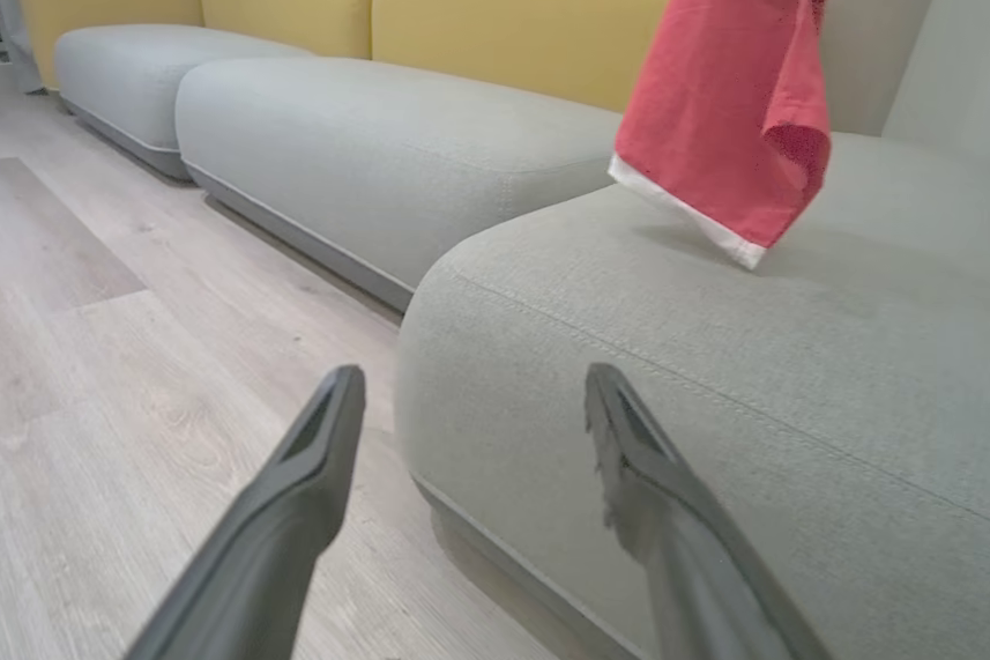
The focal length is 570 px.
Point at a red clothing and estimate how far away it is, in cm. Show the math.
Location: (727, 133)
Edges: (654, 43), (824, 91)
Size in pixels = sqrt((824 - 654)**2 + (91 - 43)**2) = 177 px
True size ~ 13.2 cm
Depth = focal length * true size / size in pixels = 570 * 13.2 / 177 = 42.5 cm
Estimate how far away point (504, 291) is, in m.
0.472
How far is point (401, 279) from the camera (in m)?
0.951
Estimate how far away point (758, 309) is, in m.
0.415
